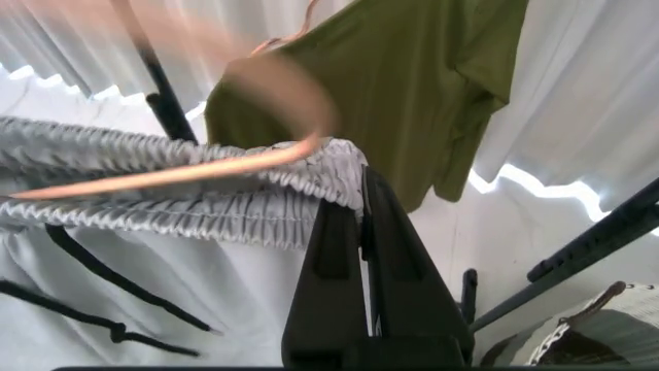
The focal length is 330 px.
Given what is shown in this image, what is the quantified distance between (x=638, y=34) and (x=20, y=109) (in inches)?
95.15

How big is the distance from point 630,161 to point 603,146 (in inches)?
4.49

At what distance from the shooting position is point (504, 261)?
1.173 m

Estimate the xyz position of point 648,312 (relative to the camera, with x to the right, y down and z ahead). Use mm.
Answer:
(720, 284, 732)

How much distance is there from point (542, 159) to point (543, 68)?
0.418m

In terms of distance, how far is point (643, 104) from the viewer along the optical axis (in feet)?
3.115

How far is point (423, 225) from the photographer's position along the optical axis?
1251 millimetres

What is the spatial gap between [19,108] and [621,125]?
251.9 cm

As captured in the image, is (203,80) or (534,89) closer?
(534,89)

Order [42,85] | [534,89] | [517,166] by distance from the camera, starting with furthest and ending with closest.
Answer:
1. [42,85]
2. [517,166]
3. [534,89]

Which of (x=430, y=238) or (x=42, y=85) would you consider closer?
(x=430, y=238)

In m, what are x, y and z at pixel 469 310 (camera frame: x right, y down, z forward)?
(0.442, 0.389, 1.026)

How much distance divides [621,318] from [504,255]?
16.09 inches

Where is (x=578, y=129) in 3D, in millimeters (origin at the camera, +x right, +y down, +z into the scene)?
(833, -187, 1087)

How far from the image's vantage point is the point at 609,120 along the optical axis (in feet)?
3.359

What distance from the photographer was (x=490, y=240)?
4.022ft

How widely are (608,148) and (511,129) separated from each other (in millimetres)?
318

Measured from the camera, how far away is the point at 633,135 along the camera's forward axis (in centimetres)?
103.5

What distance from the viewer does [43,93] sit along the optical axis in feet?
5.533

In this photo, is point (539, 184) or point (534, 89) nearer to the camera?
point (534, 89)

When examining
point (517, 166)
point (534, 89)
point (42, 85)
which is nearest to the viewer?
point (534, 89)

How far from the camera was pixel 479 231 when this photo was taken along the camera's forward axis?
4.096 feet

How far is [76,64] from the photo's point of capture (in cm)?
153.2
